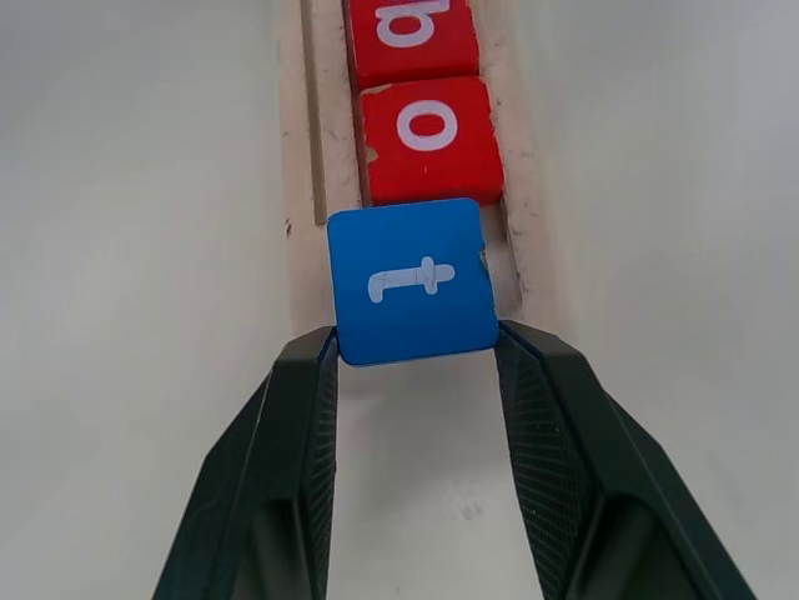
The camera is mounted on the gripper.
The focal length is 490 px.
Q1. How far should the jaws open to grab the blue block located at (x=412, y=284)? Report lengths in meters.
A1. It's about 0.030 m across.

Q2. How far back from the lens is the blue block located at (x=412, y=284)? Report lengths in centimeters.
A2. Roughly 9.3 cm from the viewpoint.

